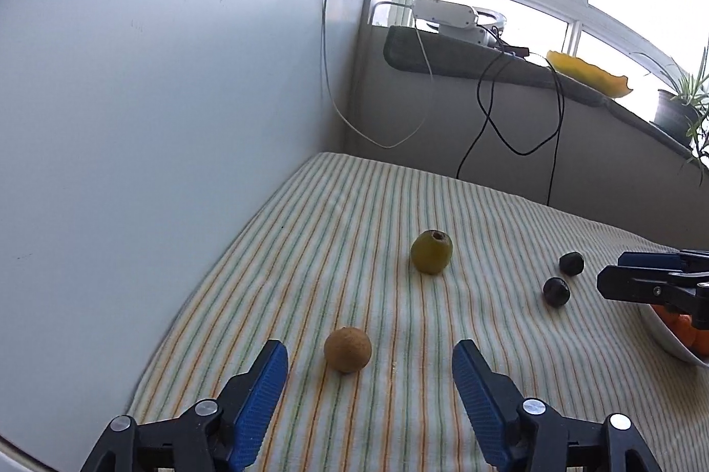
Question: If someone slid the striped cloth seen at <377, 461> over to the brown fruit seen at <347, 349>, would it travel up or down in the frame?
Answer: Up.

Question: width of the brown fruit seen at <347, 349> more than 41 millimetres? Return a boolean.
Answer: False

